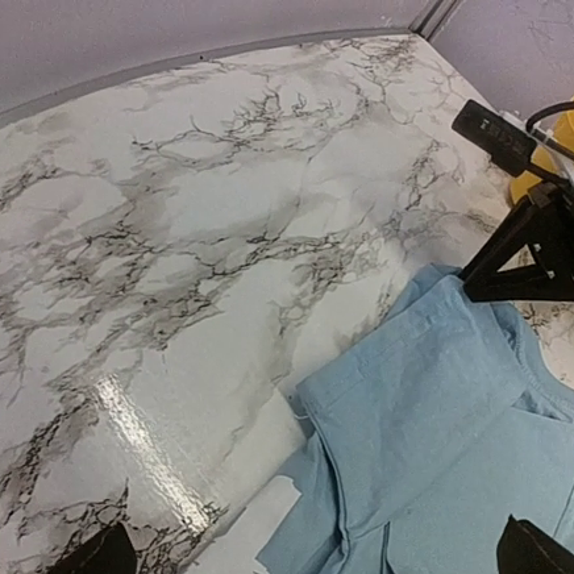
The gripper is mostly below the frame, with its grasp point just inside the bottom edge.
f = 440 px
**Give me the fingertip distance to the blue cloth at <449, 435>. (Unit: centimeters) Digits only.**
21.8

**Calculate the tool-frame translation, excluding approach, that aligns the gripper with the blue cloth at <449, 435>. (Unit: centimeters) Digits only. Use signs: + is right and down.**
[9.2, 10.2]

